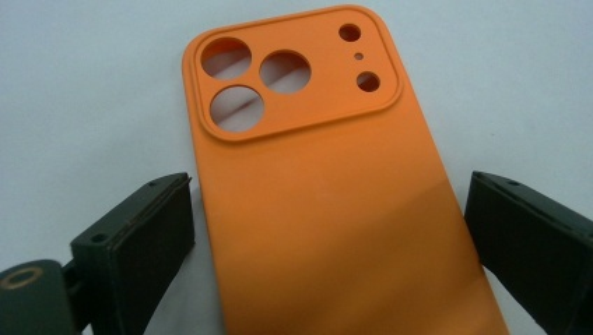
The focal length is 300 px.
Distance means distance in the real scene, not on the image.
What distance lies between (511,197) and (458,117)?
0.164ft

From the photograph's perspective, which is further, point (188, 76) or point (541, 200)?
point (188, 76)

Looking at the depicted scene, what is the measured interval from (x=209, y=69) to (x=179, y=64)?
0.049 feet

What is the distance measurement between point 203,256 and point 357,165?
56 mm

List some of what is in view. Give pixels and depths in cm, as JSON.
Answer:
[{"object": "case", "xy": [336, 210], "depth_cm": 9.2}]

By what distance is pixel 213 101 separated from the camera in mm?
111

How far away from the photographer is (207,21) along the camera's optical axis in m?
0.122

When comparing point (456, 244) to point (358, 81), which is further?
point (358, 81)

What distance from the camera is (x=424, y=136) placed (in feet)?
0.323

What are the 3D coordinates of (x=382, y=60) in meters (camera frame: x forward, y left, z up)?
(0.104, -0.029, 0.037)

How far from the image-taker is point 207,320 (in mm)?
91

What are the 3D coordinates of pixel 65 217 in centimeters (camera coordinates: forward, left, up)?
(9.9, 7.6, -1.6)

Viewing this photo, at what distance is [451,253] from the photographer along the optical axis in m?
0.086

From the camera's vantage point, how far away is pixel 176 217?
3.08 inches

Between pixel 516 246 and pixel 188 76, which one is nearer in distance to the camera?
pixel 516 246

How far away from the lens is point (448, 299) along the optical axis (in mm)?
86

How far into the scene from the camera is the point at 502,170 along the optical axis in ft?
0.352
